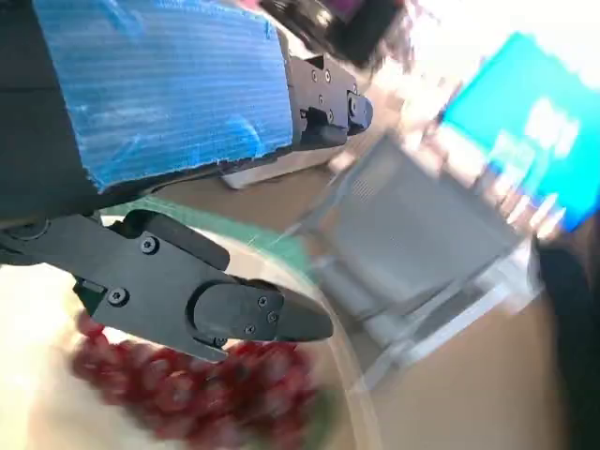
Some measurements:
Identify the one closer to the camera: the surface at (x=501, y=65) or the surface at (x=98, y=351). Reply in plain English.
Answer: The surface at (x=98, y=351), by the look of it.
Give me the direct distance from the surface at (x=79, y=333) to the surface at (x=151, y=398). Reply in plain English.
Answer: They're about 2.6 in apart.
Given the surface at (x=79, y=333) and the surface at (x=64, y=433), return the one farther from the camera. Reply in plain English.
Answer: The surface at (x=79, y=333).
